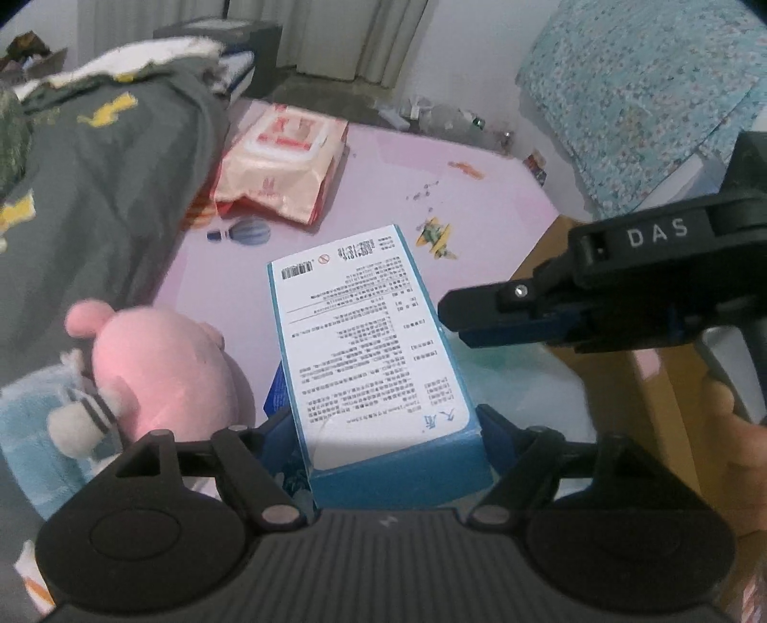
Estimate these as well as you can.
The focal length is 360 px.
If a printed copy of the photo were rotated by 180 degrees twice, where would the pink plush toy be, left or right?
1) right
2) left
2
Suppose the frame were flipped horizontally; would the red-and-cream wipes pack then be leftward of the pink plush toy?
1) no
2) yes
2
